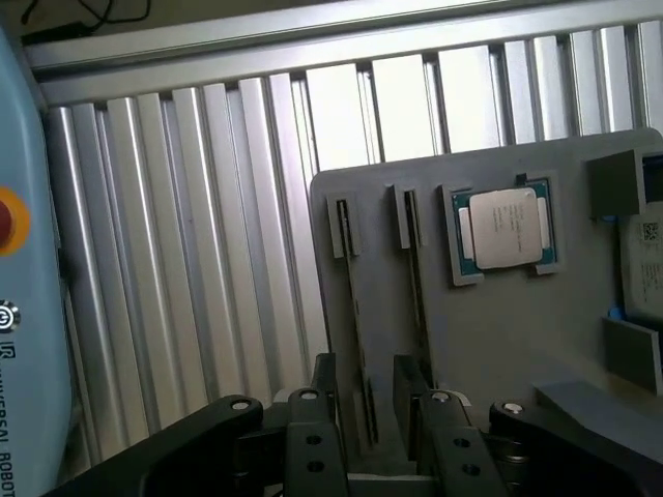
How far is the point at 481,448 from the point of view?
81 millimetres

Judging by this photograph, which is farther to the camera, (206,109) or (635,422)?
(206,109)

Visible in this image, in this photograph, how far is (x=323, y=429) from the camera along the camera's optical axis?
9.0 cm

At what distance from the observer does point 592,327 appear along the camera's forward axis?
0.239 metres

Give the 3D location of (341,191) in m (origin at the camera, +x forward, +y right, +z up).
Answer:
(0.238, 0.006, 0.036)

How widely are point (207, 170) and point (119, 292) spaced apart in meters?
0.093

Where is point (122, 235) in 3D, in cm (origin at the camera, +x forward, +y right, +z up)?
(24.8, -12.7, 1.1)

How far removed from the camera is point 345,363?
0.245m

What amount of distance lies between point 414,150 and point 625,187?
0.110 meters

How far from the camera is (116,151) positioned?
0.805 ft

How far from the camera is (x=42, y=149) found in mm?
210

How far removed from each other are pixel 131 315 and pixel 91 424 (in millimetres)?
74

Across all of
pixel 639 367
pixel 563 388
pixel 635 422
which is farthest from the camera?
pixel 563 388

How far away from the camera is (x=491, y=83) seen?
0.241m

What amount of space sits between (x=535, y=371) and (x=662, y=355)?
0.203 ft

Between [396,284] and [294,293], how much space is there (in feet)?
0.201

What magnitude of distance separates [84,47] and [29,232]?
11.6 centimetres

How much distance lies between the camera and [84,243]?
247 mm

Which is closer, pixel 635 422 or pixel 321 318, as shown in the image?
pixel 635 422

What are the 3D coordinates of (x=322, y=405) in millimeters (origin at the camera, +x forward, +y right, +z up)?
(105, -2, -39)

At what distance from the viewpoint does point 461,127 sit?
24.2cm

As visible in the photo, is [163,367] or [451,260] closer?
[451,260]

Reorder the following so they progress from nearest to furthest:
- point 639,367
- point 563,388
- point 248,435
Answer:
1. point 248,435
2. point 639,367
3. point 563,388
